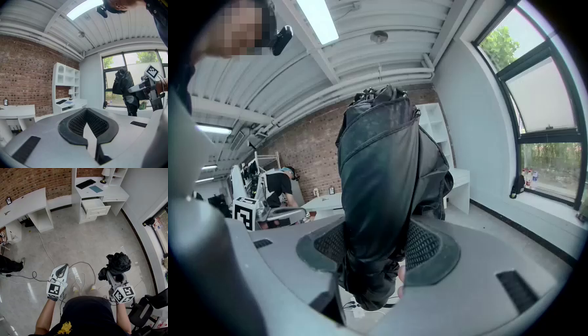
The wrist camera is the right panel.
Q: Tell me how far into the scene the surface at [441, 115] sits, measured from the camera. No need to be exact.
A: Approximately 142 centimeters.
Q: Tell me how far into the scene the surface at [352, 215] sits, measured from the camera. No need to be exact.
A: Approximately 9 centimeters.
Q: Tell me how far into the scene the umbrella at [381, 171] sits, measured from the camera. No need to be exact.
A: Approximately 8 centimeters.
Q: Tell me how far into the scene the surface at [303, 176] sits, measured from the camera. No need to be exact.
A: Approximately 192 centimeters.
